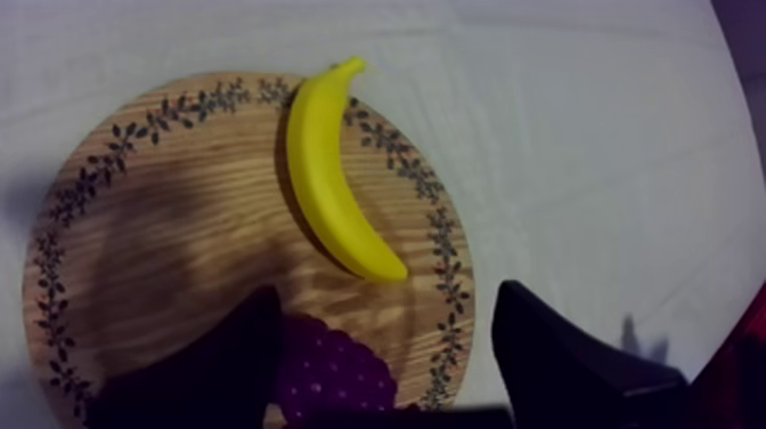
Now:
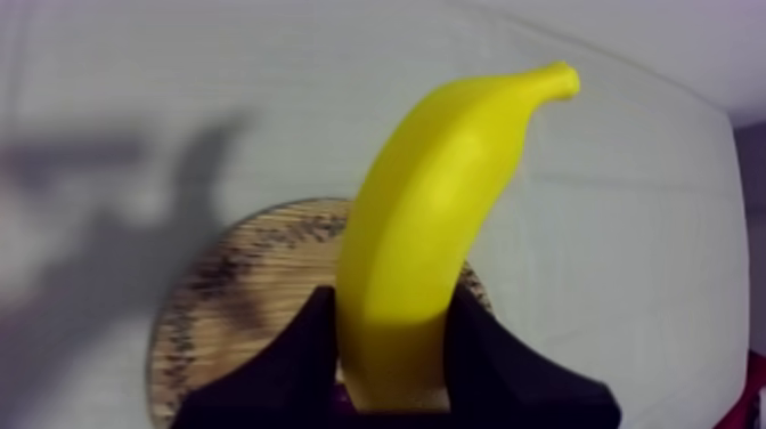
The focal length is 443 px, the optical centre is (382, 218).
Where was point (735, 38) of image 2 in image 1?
out of view
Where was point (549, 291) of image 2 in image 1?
[517, 149]
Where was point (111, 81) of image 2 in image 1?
out of view
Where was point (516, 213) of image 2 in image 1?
[452, 59]
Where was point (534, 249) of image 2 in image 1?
[484, 99]
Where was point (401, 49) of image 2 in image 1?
out of view
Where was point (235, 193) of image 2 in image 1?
[90, 97]
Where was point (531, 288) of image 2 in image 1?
[491, 147]
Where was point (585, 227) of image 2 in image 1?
[549, 71]
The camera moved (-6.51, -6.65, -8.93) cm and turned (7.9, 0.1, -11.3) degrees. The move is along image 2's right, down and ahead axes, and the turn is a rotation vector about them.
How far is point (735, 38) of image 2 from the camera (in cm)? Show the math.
Match in image 1: out of view, so can't triangulate
Estimated depth ≈ 51.2 cm
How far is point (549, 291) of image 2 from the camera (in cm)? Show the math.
Match in image 1: (517, 149)
Lens distortion: too large to triangulate
Estimated depth ≈ 46.4 cm
